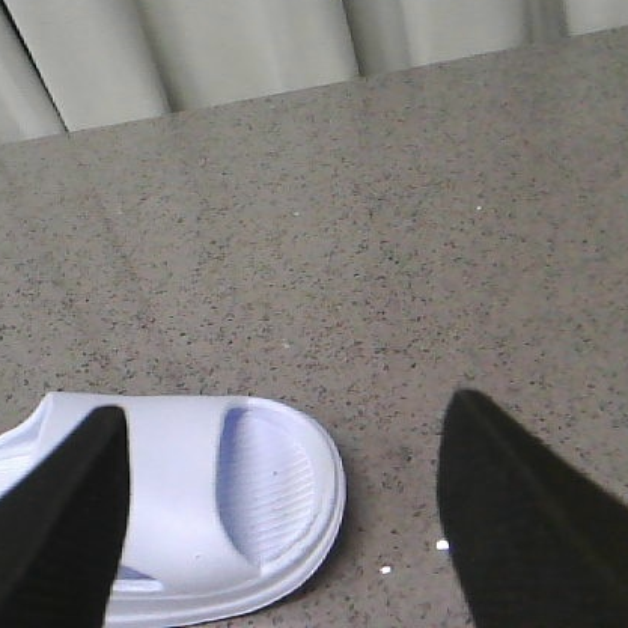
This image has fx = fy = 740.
Lining the jaws up with the slipper near (237, 506) requires a translation of 0.019 m left and 0.134 m down.
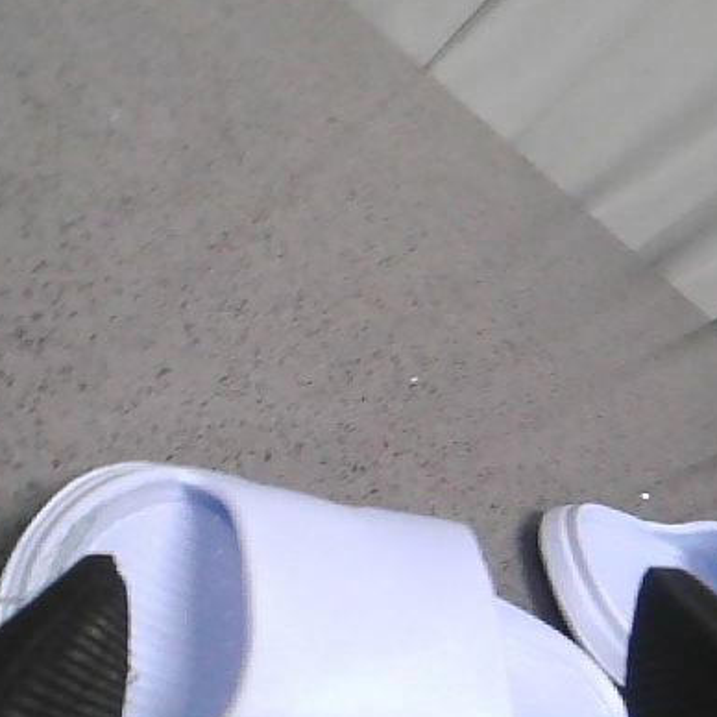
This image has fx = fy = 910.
Lining the jaws up with the slipper near (337, 688) requires a translation of 0.011 m left and 0.072 m down.
